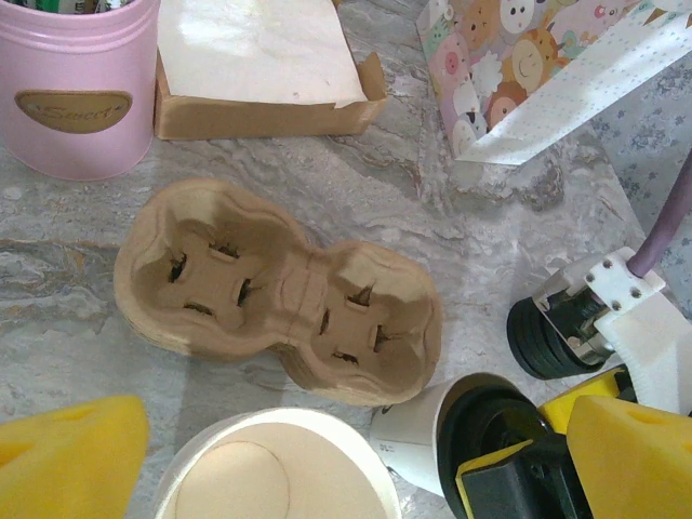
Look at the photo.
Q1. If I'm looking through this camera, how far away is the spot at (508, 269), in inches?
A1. 19.0

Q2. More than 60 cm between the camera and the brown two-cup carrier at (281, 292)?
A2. no

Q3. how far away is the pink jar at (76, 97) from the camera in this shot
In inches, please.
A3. 9.4

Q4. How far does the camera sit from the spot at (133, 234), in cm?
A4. 24.1

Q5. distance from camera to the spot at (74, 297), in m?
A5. 0.291

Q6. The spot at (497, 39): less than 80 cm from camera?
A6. yes

